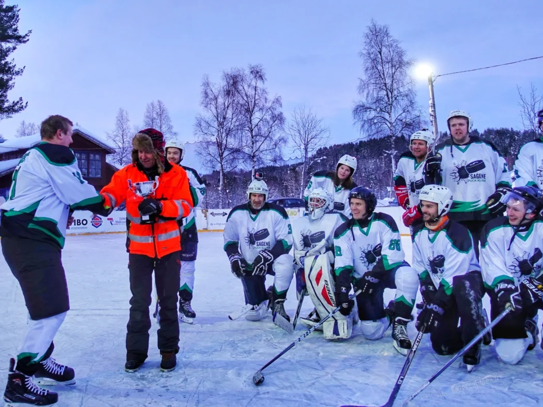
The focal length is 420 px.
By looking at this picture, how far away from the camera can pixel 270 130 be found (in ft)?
73.3

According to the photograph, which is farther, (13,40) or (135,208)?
(13,40)

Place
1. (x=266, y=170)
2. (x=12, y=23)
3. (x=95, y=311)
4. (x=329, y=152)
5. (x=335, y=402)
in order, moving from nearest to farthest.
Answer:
1. (x=335, y=402)
2. (x=95, y=311)
3. (x=12, y=23)
4. (x=266, y=170)
5. (x=329, y=152)

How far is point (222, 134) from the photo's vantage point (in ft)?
73.4

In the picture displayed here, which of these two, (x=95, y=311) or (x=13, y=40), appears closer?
(x=95, y=311)

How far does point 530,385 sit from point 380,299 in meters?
1.20

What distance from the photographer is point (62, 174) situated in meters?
2.41

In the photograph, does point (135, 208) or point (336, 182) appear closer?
point (135, 208)

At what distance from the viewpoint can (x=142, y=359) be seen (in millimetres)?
2842

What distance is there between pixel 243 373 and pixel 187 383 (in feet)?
1.24

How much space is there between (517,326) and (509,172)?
1.51 m

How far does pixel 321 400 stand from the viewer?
240cm

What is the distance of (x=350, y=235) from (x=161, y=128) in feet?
80.5

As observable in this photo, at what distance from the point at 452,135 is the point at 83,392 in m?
3.48

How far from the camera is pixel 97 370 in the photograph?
282cm

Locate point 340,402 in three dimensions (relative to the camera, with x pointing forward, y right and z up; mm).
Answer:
(2367, 386, -1112)

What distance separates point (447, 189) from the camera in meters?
3.20

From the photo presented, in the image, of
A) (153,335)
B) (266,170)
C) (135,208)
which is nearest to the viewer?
(135,208)

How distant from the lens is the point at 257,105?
22.3 meters

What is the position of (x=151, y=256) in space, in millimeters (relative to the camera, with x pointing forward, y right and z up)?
(2884, -821, -363)

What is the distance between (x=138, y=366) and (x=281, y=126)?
20.6 m

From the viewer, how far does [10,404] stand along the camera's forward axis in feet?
7.50

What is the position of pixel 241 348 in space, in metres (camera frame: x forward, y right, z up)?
(3.31, -0.23, -1.14)
